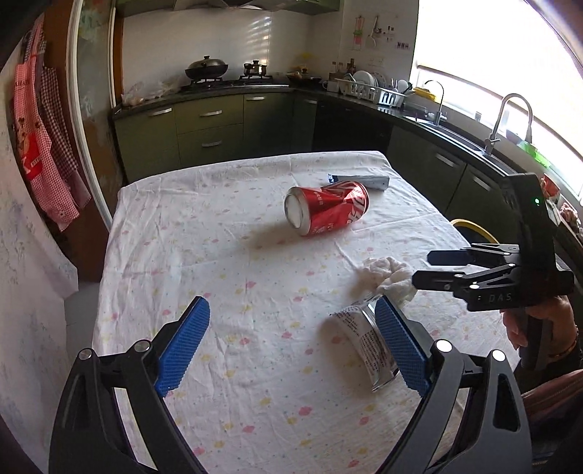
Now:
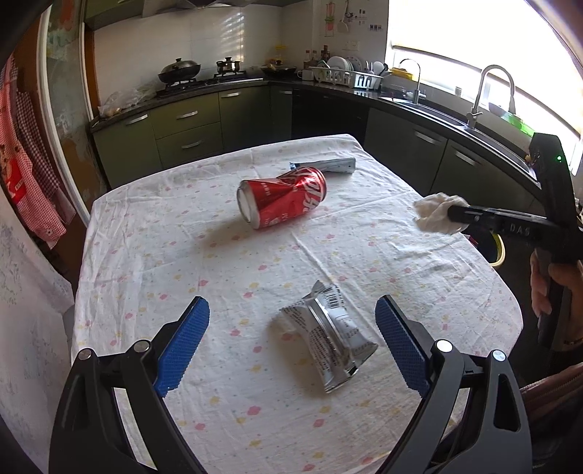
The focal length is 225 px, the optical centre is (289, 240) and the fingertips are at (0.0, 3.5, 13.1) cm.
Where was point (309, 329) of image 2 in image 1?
[362, 333]
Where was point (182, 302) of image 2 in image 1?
[226, 303]
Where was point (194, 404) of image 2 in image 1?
[243, 407]
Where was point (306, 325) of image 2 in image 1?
[357, 329]
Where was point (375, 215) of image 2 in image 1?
[407, 232]
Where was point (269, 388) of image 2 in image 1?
[320, 389]
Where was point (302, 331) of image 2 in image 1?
[352, 335]
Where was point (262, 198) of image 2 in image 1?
[315, 206]
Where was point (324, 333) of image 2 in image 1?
[376, 337]
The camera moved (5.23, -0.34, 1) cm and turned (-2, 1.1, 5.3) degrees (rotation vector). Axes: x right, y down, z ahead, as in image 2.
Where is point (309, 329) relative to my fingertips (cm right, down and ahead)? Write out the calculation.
Same point in image 1: (362, 333)
Lens distortion: too large to triangulate
Depth by eye ≈ 17.7 cm
Right of the camera ≈ 1.7 cm
Down from the camera ≈ 7.4 cm
From the fingertips = (right, down, depth) - fingertips = (1.7, 7.4, 17.7) - (0.0, 3.5, 13.1) = (1.7, 3.9, 4.6) cm
Between the fingers? no
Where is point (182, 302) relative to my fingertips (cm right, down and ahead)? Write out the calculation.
Same point in image 1: (226, 303)
Lens distortion: too large to triangulate
Depth by eye ≈ 21.1 cm
Right of the camera ≈ -11.3 cm
Down from the camera ≈ 6.6 cm
From the fingertips = (right, down, depth) - fingertips = (-11.3, 6.6, 21.1) - (0.0, 3.5, 13.1) = (-11.3, 3.1, 8.0) cm
Between the fingers? no
